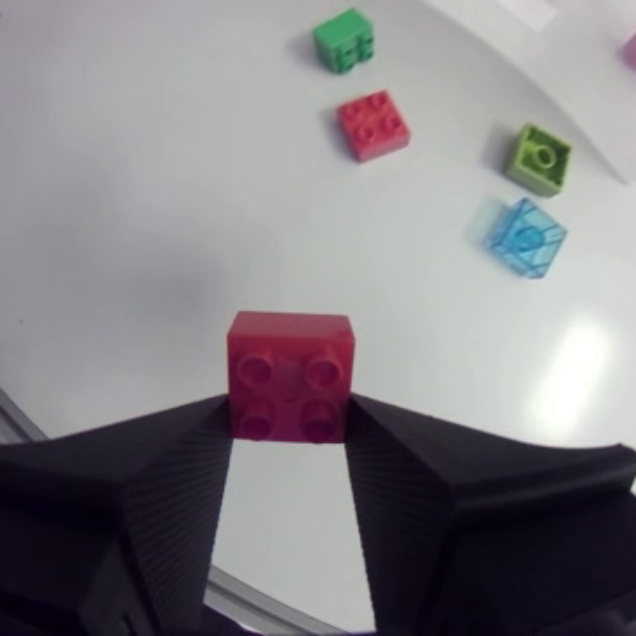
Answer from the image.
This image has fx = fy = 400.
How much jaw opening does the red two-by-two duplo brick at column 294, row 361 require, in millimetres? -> 30 millimetres
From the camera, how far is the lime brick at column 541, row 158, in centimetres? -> 18.8 centimetres
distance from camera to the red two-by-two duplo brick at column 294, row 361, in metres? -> 0.095 metres
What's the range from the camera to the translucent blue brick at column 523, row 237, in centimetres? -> 18.6 centimetres
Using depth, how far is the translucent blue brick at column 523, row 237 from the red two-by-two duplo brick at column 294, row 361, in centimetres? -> 15.8 centimetres
